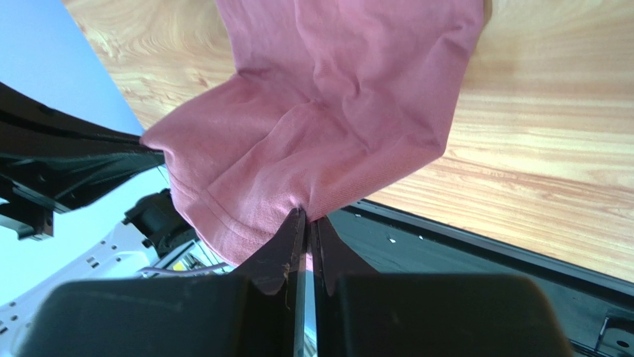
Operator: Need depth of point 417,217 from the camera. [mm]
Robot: Estimated at 298 millimeters.
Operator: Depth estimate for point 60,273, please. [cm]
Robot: Point 60,273 sits about 41.0 centimeters away.
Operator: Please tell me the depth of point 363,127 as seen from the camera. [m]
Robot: Around 0.217 meters.
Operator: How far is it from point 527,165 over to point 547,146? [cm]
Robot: About 1.7 centimeters.
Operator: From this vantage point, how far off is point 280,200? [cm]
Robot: 15.4 centimeters, roughly.
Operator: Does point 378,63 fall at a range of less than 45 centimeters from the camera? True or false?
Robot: True
